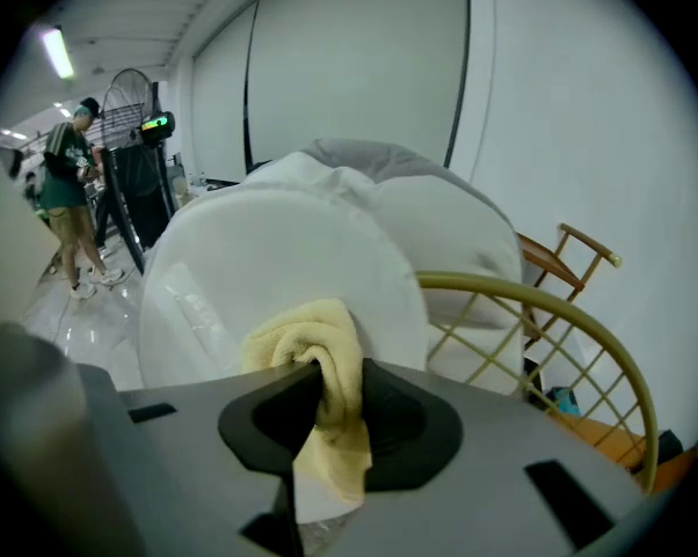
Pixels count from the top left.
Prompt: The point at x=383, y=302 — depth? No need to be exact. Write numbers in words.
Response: Thirteen centimetres.

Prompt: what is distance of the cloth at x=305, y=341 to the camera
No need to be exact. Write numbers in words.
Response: Ten centimetres.

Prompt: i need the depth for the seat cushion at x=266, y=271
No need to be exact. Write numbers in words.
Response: Thirteen centimetres.

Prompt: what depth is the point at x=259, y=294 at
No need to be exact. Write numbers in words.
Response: Thirteen centimetres.

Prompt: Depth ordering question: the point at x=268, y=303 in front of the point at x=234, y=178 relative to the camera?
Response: Yes.

